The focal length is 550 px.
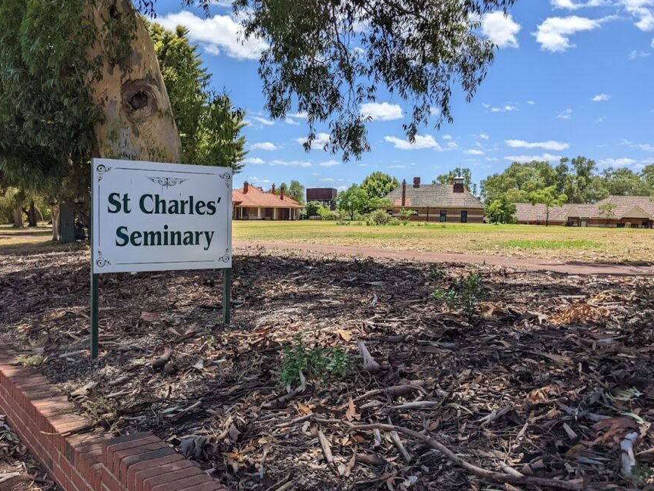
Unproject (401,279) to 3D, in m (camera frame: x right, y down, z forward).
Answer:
(0.83, 0.38, 6.28)

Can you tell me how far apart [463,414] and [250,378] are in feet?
4.30

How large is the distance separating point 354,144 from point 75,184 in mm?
8353

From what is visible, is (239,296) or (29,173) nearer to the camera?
(239,296)

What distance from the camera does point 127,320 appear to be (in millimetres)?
4942

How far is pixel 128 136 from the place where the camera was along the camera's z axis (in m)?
7.83

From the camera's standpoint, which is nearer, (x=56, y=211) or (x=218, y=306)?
(x=218, y=306)

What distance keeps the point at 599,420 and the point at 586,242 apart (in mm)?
16363

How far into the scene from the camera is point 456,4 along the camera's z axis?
8.71m

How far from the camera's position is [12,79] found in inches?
304

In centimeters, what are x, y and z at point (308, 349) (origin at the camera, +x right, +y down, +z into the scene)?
(-12, 68, 362)

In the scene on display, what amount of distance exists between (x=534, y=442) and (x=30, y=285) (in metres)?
6.97

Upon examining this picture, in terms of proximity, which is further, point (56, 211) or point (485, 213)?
point (485, 213)

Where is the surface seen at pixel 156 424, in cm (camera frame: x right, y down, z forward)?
(-92, 96, 297)

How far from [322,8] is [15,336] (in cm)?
592

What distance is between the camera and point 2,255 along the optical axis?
47.8 feet

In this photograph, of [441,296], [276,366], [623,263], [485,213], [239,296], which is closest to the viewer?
[276,366]

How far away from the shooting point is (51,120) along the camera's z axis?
8382 mm

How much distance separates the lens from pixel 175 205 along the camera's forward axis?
14.0 feet

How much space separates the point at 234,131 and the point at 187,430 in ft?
28.2

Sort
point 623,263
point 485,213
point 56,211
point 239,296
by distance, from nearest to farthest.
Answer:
point 239,296 → point 623,263 → point 56,211 → point 485,213

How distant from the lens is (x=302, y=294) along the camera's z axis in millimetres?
5480

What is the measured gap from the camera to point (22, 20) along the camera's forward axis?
739cm
